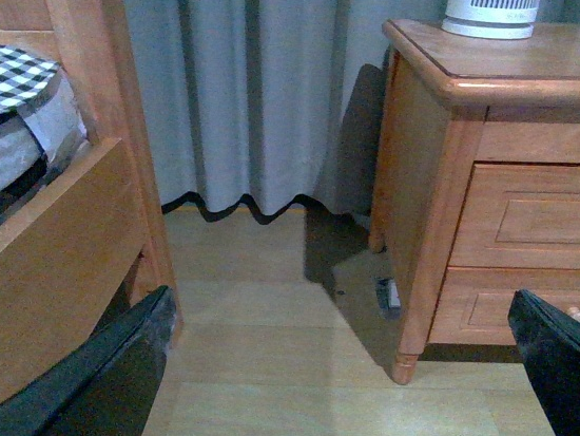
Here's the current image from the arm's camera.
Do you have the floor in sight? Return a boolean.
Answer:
true
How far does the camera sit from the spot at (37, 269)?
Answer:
approximately 13.9 inches
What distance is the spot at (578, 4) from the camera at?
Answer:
approximately 28.8 inches
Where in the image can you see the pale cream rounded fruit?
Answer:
This photo doesn't show any pale cream rounded fruit.
